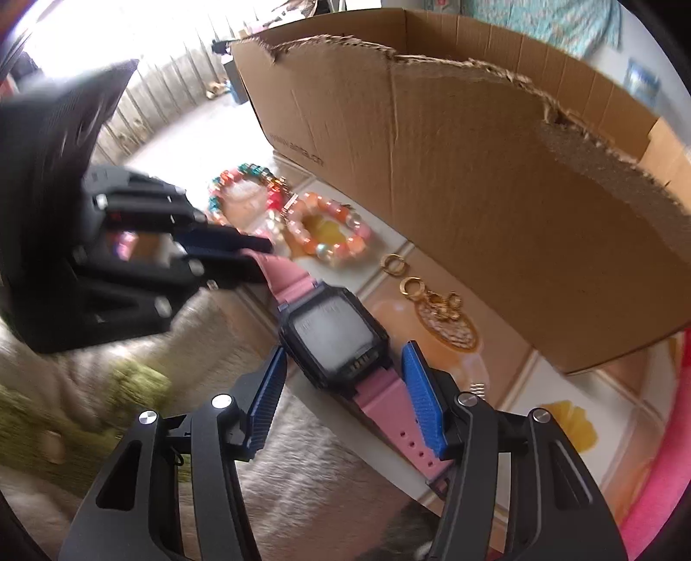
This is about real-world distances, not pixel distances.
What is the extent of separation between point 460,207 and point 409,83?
5.3cm

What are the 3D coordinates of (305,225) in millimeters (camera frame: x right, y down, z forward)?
(-23, -37, 162)

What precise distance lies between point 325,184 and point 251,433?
0.158 m

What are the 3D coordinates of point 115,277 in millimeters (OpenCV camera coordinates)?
(-105, -4, 90)

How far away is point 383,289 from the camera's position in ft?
0.448

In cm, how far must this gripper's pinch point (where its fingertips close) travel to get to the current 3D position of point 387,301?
3.6

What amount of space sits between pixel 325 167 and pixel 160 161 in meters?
1.644

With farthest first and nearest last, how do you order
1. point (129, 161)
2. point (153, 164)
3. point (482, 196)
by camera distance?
point (129, 161) > point (153, 164) > point (482, 196)

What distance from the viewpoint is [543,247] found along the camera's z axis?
0.245 feet

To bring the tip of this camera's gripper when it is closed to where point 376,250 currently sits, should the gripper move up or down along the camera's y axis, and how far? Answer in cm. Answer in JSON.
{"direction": "up", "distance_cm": 5.6}

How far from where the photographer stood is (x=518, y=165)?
0.204ft

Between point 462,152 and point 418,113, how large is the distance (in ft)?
0.067

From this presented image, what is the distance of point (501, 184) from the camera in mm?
73

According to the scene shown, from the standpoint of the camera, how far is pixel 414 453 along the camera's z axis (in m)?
0.096

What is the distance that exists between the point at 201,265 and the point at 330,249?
74mm

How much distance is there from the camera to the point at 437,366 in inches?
4.54

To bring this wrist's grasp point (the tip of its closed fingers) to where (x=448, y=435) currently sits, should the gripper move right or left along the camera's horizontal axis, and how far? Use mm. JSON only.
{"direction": "right", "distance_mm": 28}

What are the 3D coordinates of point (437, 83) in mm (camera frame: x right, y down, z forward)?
(29, -62, 61)

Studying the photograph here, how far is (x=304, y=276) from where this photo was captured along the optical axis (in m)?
0.140

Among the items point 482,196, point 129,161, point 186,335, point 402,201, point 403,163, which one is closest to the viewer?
point 482,196

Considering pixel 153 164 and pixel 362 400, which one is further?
pixel 153 164

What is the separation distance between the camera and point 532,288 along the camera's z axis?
3.59 inches

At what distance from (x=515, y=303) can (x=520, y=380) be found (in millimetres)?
39

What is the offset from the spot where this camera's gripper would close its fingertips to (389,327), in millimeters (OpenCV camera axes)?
(22, -16, -2)

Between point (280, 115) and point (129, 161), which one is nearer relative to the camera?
point (280, 115)

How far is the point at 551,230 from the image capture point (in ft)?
0.220

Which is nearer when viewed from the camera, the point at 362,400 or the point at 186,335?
the point at 362,400
